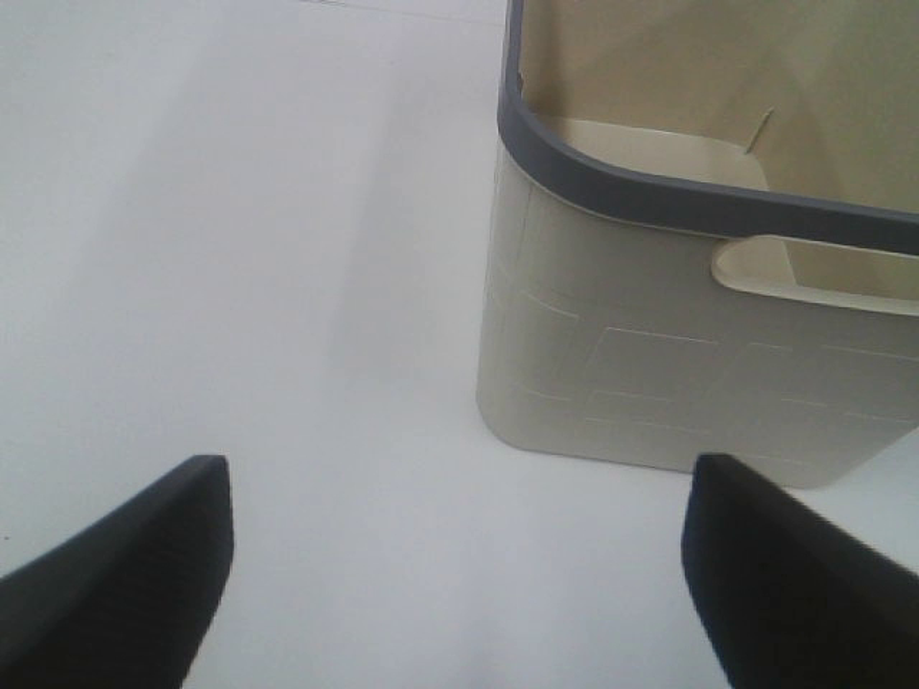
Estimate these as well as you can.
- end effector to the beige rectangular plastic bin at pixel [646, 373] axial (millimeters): 183
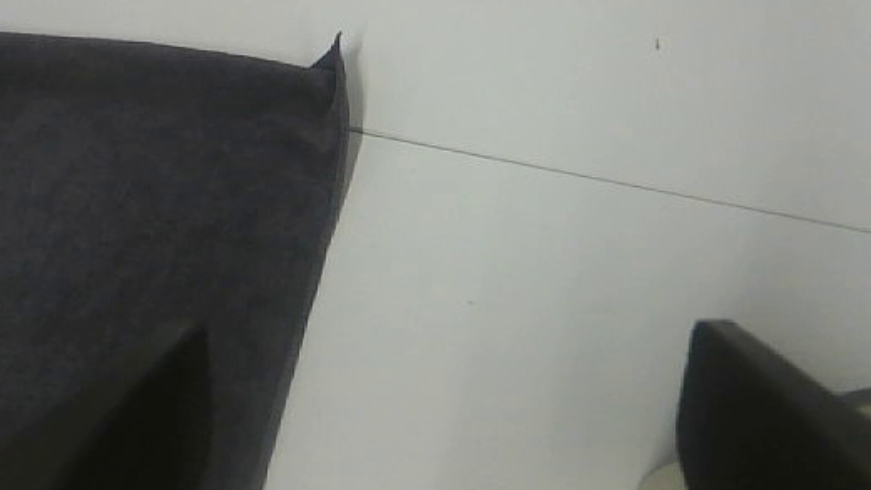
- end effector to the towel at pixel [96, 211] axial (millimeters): 321
